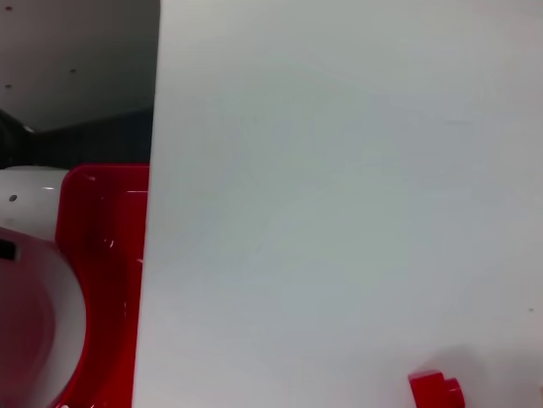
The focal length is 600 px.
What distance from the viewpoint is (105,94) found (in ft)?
2.847

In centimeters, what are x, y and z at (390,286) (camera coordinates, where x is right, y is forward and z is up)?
(3.9, 19.4, -2.7)

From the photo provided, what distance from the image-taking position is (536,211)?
19.2 cm

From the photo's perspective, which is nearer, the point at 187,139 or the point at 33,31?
the point at 187,139

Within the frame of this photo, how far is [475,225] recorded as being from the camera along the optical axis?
0.635 feet

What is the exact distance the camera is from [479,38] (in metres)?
0.206

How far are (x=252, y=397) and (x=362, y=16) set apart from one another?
136 mm

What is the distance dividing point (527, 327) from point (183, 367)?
0.362ft

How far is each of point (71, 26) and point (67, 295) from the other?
0.307 metres

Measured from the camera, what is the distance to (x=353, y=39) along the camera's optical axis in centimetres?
21.3

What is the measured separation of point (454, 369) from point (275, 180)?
0.276 feet

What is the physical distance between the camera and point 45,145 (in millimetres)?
979

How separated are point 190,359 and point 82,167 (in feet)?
1.761

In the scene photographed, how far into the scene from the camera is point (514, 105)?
0.200m

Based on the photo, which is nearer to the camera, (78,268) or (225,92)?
(225,92)

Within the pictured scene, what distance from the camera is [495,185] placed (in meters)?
0.195

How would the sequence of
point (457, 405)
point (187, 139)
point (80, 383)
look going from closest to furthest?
point (457, 405)
point (187, 139)
point (80, 383)

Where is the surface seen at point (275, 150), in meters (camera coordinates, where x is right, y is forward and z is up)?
(0.001, 0.209, 0.019)

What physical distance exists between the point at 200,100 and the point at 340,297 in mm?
86

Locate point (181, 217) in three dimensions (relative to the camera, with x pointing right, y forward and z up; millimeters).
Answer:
(-31, 209, -5)

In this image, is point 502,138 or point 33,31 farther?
point 33,31

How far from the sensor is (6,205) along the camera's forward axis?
0.748 metres

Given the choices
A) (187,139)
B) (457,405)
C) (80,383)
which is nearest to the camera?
(457,405)
